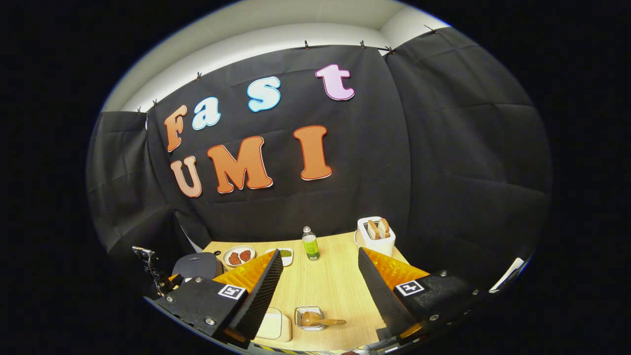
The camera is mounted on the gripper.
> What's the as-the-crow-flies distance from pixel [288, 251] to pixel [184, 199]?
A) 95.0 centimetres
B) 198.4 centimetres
A
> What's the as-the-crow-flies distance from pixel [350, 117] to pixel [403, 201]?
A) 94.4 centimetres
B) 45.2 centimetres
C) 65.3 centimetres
C
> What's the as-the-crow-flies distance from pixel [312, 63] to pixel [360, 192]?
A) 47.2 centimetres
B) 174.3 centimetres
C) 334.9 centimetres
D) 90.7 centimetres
D
